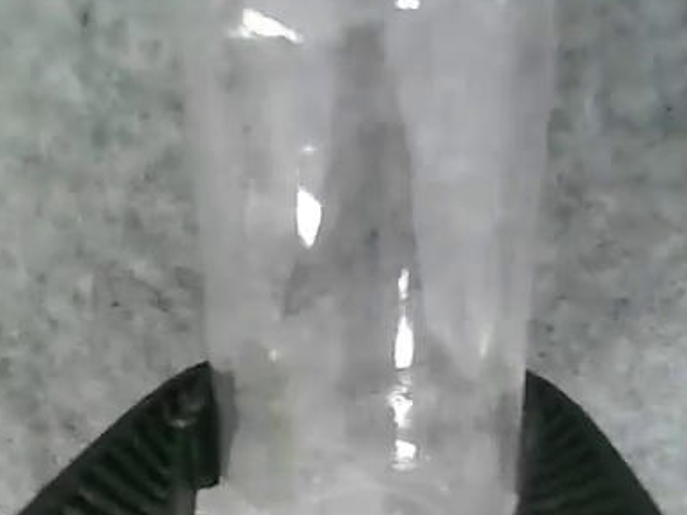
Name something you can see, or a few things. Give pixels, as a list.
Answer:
- uncapped clear bottle (372,211)

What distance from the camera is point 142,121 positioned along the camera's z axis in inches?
4.73

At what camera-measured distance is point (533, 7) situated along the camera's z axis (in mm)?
104

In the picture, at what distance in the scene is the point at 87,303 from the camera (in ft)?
0.447

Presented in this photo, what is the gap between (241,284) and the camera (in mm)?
119

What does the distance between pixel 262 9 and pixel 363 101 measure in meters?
0.017

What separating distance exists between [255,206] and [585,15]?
0.052 metres

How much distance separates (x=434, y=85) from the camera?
103mm

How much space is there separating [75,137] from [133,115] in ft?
0.034

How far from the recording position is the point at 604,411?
137 mm

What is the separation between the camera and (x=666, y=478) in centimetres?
14.2

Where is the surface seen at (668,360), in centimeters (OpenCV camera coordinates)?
(5.3, 1.7, 13.1)

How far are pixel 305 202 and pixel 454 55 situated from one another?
0.028 m

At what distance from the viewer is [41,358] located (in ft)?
0.467

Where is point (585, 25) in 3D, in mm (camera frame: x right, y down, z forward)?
(33, -31, 108)
